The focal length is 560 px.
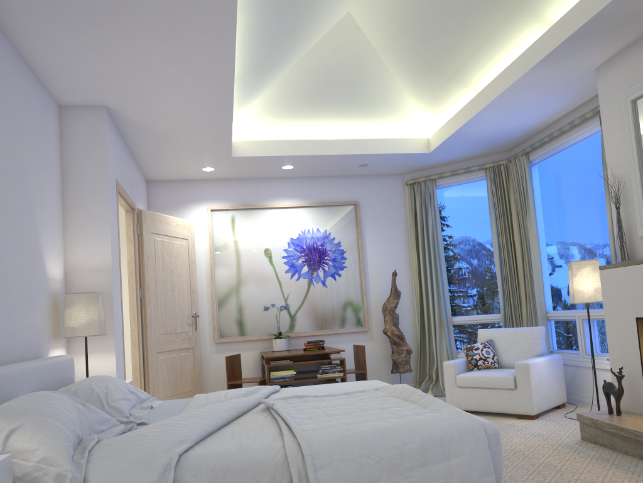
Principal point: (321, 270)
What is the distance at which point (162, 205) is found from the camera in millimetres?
5956

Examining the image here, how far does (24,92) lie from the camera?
124 inches

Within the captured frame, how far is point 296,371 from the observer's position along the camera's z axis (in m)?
5.95

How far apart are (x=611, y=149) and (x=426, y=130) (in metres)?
2.24

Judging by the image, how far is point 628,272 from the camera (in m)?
3.54

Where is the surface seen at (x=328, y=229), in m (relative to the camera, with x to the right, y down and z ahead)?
(0.08, -0.47, 6.23)

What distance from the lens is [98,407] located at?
8.46ft

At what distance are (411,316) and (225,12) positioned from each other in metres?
4.21

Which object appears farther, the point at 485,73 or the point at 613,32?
the point at 485,73

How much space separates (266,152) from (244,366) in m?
2.26

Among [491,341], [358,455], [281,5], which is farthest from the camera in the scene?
[491,341]

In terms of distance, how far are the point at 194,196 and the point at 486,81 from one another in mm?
3189

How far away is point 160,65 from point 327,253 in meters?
3.22

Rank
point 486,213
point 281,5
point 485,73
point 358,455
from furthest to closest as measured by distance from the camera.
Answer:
point 486,213
point 485,73
point 281,5
point 358,455

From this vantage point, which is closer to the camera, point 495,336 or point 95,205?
point 95,205

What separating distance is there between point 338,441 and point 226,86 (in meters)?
2.67

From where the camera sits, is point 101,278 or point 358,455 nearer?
point 358,455

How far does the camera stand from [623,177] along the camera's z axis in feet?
12.0

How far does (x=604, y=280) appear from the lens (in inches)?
148

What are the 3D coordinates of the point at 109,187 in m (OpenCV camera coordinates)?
(-1.48, -0.59, 3.87)

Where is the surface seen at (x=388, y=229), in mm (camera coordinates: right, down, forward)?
(765, -475, 6363)

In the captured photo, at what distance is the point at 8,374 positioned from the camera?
7.35ft

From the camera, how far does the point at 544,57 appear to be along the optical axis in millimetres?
3627
